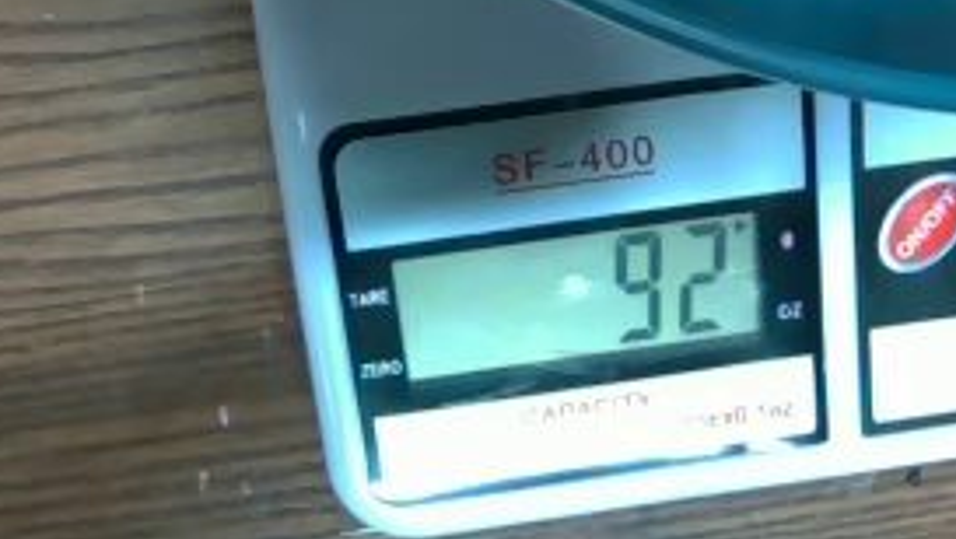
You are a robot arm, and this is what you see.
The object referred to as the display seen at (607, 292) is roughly 2 inches long.
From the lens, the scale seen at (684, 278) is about 6 inches away.
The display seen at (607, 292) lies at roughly 6 inches from the camera.
